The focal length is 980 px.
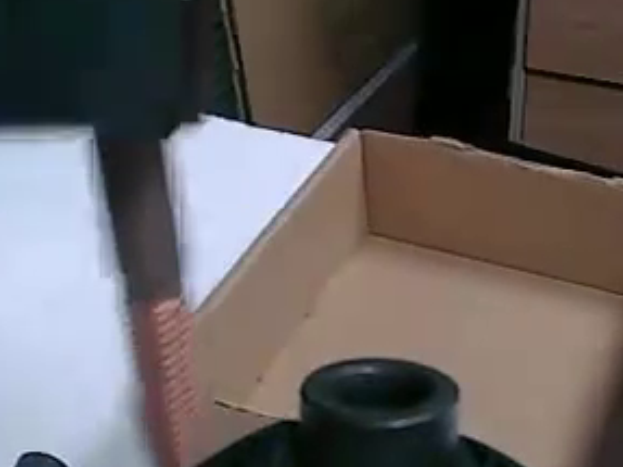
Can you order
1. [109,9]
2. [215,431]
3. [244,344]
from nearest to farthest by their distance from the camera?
[109,9], [215,431], [244,344]

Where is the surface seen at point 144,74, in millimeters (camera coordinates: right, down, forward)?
(-21, -20, 131)

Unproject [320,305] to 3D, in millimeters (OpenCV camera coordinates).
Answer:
(3, 30, 404)

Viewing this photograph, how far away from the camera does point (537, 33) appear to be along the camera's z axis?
1334mm

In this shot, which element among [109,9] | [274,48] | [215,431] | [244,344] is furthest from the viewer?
[274,48]

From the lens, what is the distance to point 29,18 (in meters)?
0.12

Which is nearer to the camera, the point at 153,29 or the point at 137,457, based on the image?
the point at 153,29

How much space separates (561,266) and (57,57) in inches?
12.25

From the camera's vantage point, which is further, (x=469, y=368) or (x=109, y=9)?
(x=469, y=368)

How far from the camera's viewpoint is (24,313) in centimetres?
40.5

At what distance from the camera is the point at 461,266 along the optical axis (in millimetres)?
419

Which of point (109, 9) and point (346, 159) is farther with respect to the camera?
point (346, 159)

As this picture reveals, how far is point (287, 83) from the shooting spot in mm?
1444

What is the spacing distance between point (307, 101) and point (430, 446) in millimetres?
1397

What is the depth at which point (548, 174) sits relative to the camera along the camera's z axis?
38.4cm

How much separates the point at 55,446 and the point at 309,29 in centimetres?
119.2

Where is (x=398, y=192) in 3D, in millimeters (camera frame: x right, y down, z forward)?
(37, -18, 419)

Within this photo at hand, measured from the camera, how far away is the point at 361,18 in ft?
5.30

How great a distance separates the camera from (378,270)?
41.9cm

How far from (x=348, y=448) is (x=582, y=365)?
0.877 feet

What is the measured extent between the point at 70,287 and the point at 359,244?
4.85 inches

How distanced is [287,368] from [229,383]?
0.03 m

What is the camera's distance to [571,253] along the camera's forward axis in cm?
39.7
